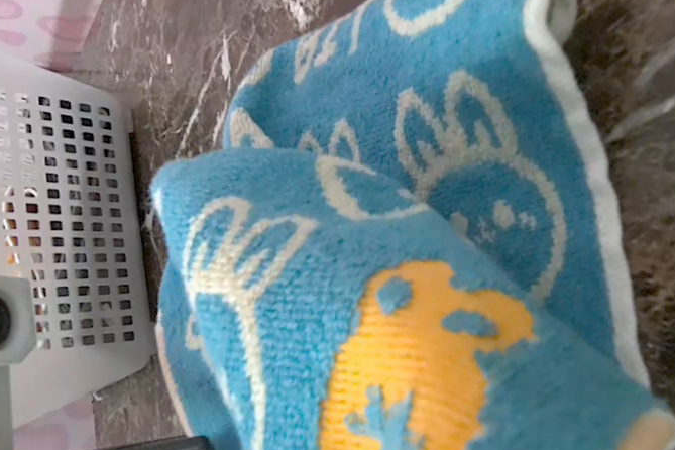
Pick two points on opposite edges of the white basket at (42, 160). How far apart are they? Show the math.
True size ≈ 21.5 cm
Opposite edges: (32, 65), (68, 401)
Size in the image = √((68 - 32)² + (401 - 65)²) = 338 px
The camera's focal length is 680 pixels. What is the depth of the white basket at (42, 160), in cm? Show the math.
Distance from the camera = focal length · true size / size in the image = 680 · 21.5 / 338 = 43.3 cm
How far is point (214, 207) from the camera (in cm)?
16.0
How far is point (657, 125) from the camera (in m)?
0.159
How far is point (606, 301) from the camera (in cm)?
16.4
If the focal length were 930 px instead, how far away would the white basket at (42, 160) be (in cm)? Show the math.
Distance from the camera = focal length · true size / size in the image = 930 · 21.5 / 338 = 59.2 cm
